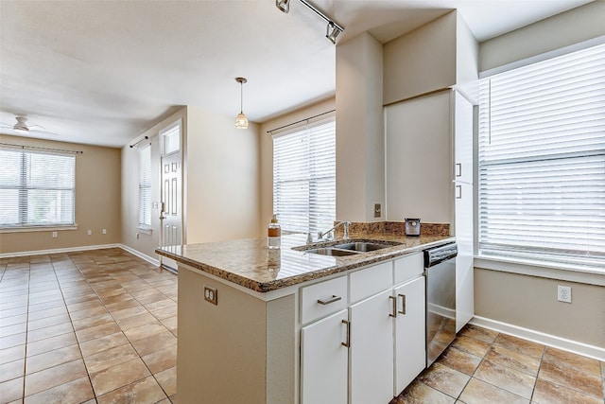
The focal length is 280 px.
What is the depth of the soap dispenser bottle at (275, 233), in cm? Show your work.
Endpoints: (274, 214), (274, 248)
Real span ~ 20.9 cm
Apparent span = 248 - 214 = 34 px
Distance from the camera = focal length * real span / apparent span = 280 * 20.9 / 34 = 172.1 cm
